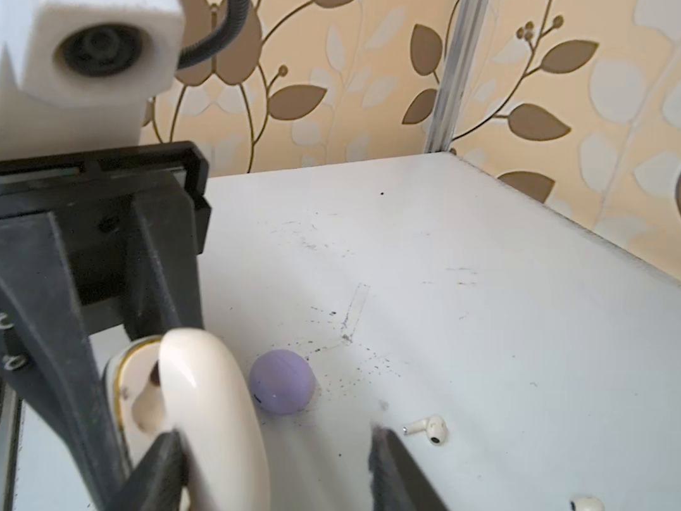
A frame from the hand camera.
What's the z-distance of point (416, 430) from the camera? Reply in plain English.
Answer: The distance between the lens and point (416, 430) is 34.3 cm.
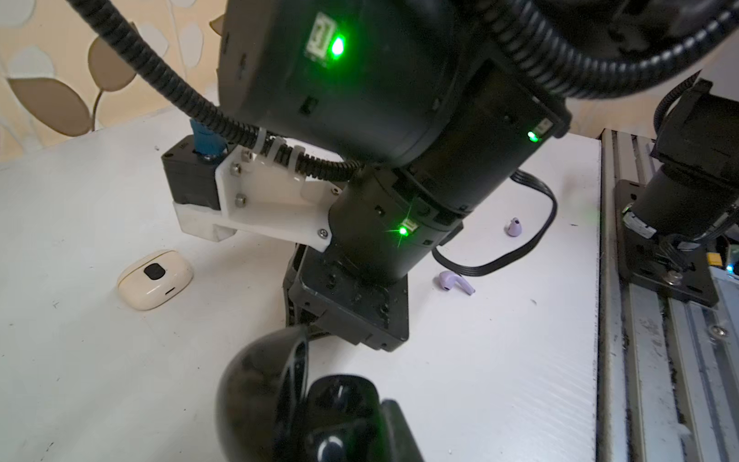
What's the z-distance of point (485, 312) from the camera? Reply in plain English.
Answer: The distance between the lens and point (485, 312) is 27.2 cm.
